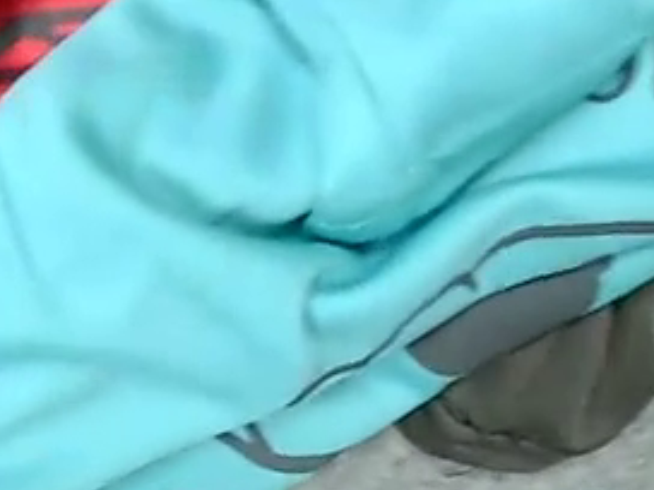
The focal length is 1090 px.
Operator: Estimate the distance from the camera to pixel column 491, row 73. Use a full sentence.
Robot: From the look of it, pixel column 491, row 73 is 174 millimetres from the camera.
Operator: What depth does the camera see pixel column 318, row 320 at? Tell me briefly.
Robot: Pixel column 318, row 320 is at a depth of 174 millimetres.
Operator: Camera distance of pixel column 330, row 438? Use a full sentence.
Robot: In this image, the depth of pixel column 330, row 438 is roughly 204 millimetres.
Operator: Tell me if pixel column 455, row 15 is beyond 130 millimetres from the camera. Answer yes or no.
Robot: yes
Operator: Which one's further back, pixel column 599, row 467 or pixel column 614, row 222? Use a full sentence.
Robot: Of pixel column 599, row 467 and pixel column 614, row 222, the camera is farther from pixel column 599, row 467.
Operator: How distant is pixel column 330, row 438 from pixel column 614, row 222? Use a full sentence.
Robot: The Euclidean distance from pixel column 614, row 222 to pixel column 330, row 438 measures 64 millimetres.
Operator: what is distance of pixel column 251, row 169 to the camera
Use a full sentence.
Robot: Relative to the camera, pixel column 251, row 169 sits at a depth of 171 millimetres.
